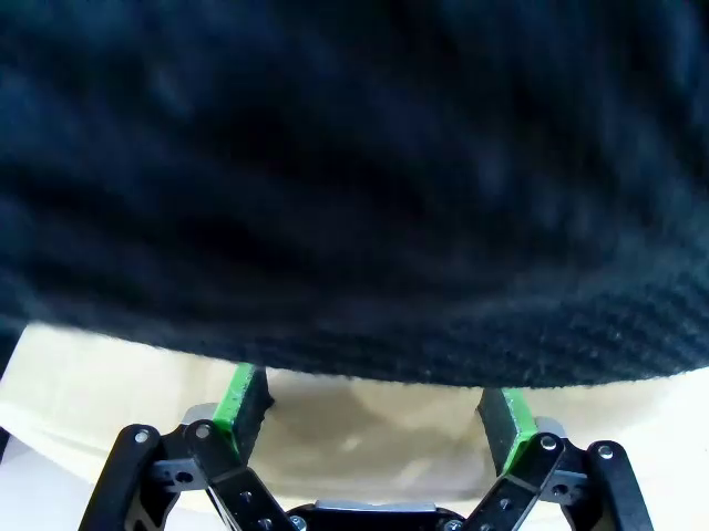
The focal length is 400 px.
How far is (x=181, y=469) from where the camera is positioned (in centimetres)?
9.5

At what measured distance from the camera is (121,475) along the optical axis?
8.3 cm

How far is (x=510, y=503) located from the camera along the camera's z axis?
0.083m

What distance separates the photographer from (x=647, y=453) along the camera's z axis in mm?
207

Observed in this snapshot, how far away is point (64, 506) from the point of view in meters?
0.190

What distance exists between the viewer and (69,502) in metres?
0.193
